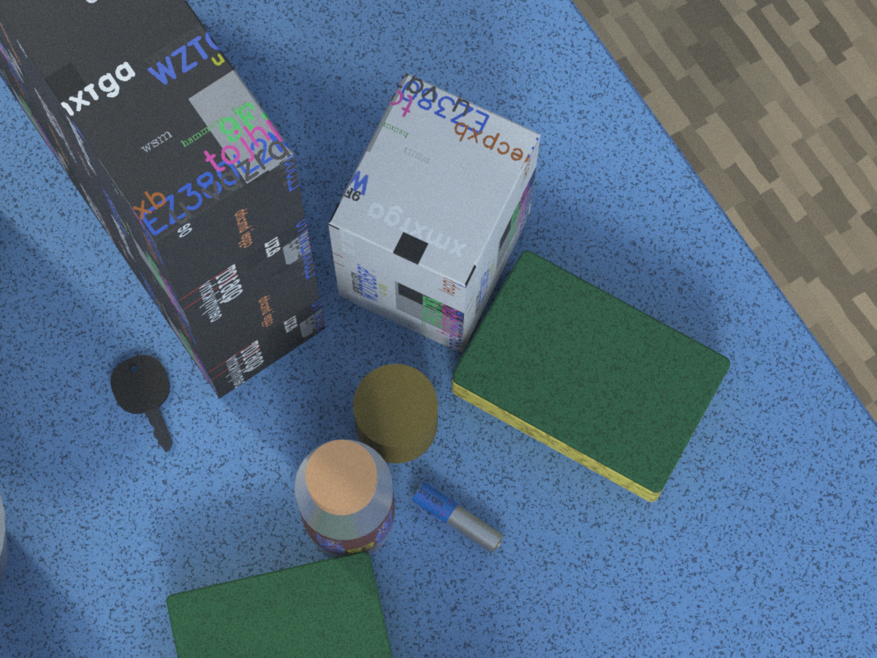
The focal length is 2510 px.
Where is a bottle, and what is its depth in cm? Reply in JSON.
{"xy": [346, 498], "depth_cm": 104.8}
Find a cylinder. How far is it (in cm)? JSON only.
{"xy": [396, 412], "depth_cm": 112.1}
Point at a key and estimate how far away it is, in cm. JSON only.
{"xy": [143, 392], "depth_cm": 116.1}
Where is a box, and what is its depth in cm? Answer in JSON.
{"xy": [433, 212], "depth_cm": 105.2}
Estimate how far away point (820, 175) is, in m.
2.06
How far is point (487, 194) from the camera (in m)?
1.05
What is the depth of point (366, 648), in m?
1.11
